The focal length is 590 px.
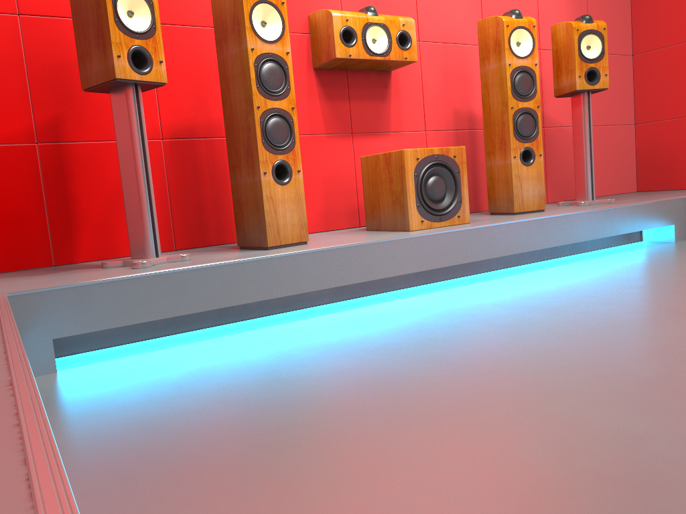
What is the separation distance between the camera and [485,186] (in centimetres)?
367

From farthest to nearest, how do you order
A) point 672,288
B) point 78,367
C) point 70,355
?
point 672,288 > point 70,355 > point 78,367

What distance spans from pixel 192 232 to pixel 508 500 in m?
2.16

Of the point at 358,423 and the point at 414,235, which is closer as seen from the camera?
the point at 358,423

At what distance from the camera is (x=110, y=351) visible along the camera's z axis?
6.40 ft

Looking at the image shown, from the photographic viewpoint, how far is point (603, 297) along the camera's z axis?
6.89 ft

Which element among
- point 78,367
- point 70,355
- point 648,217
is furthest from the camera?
point 648,217

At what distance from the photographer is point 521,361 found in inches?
57.5

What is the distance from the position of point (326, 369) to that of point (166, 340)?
0.74 meters

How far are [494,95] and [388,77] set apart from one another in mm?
576

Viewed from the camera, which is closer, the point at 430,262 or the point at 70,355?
the point at 70,355

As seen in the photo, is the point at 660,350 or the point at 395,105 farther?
the point at 395,105

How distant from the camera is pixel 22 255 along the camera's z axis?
2379 millimetres

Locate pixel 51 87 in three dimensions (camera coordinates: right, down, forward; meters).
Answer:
(-1.18, -0.69, 2.40)

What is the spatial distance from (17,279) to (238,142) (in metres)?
0.94

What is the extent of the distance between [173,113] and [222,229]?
1.86ft

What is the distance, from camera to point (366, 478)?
3.08 ft

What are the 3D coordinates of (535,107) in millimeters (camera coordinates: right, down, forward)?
(1002, -779, 3090)

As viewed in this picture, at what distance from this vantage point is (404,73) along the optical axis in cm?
331

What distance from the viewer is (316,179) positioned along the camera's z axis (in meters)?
3.05

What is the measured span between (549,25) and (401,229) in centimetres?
215

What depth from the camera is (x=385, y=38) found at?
296 centimetres

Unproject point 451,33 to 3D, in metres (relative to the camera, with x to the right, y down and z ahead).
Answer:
(0.64, -1.31, 3.47)
